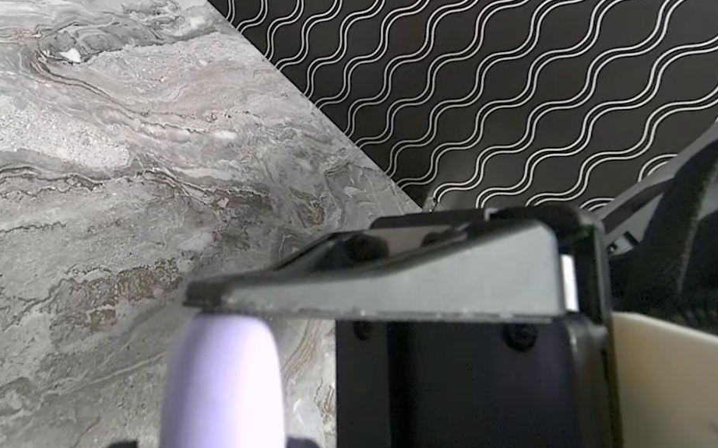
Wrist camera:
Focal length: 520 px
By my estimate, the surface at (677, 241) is 194 mm from the camera.
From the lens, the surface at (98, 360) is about 324 mm away.
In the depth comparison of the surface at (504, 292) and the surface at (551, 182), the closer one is the surface at (504, 292).
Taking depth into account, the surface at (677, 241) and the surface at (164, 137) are 413 mm apart.
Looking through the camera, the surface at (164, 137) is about 483 mm away.
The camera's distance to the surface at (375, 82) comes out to 749 mm.
